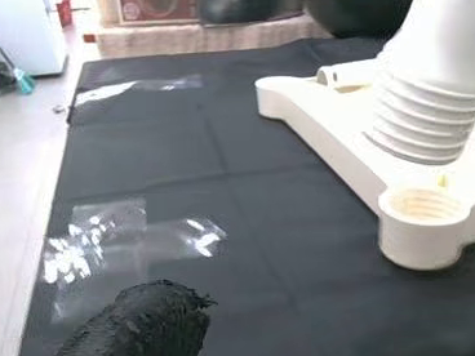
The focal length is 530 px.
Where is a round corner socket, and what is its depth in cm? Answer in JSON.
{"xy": [424, 219], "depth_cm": 33.9}
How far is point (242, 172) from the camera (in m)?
0.477
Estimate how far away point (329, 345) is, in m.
0.285
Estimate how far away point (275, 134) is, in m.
0.553
